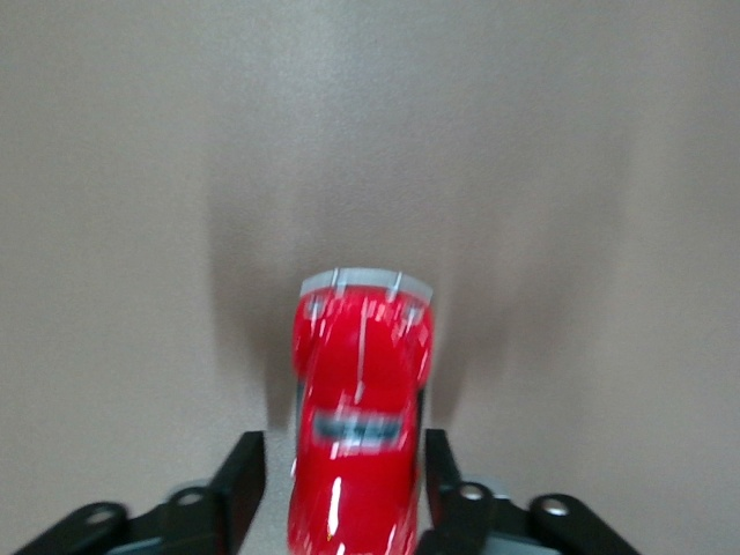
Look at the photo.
1. Euclidean distance, fingertips → the toy near column 360, row 382 in centimeters?
5.3
